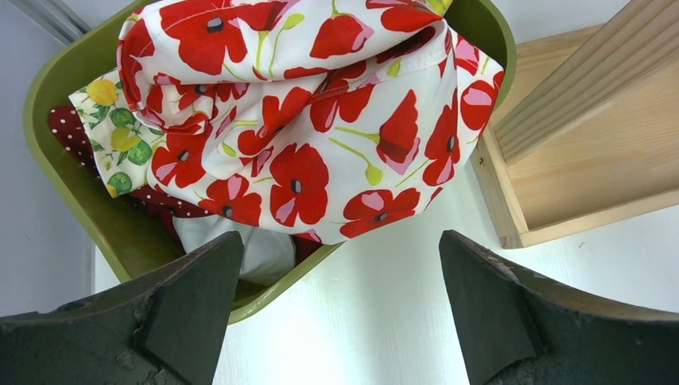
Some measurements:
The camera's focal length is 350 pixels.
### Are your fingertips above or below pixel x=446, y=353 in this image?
In the image, the fingertips are above pixel x=446, y=353.

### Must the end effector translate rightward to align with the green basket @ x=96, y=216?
no

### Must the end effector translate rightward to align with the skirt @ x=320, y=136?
no

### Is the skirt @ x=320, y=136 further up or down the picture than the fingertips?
The skirt @ x=320, y=136 is further up in the picture.

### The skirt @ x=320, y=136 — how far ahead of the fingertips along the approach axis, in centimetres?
Still 8.4 cm.

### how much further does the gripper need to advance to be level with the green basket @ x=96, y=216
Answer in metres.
Approximately 0.078 m.

